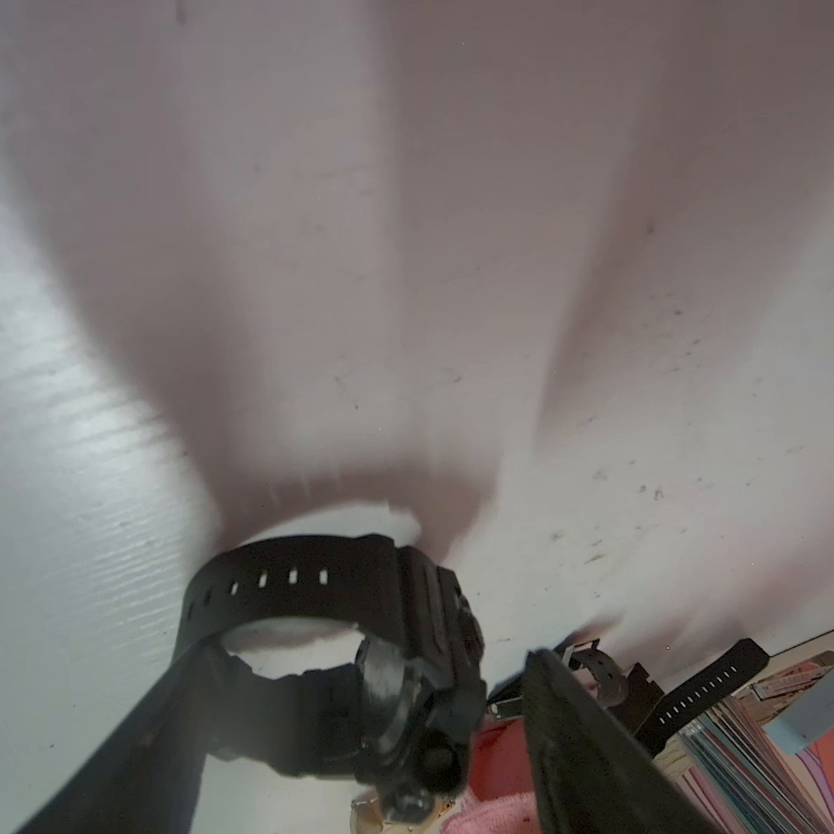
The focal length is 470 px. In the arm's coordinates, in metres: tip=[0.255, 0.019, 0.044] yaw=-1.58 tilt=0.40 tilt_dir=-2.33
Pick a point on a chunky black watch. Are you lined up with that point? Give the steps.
Chunky black watch: at (420, 651)
Where the gripper would land: (337, 583)
Error right in the image ≈ 0.017 m
Error up in the image ≈ -0.015 m
Image right, in the arm's axes = (cos(yaw), sin(yaw)) = (cos(-1.58), sin(-1.58)) = (-0.009, -1.000)
Image up, in the arm's axes = (-sin(yaw), cos(yaw)) = (1.000, -0.009)
Move = error right · image right + error up · image up = 0.017 · (-0.009, -1.000) + (-0.015) · (1.000, -0.009) = (-0.015, -0.017) m
Goal = tip + move = (0.255, 0.019) + (-0.015, -0.017) = (0.240, 0.002) m
Distance to move = √((-0.015)² + (-0.017)²) = 0.023 m
Lined up (within 0.02 m)? 0.023 ≥ 0.02, so no
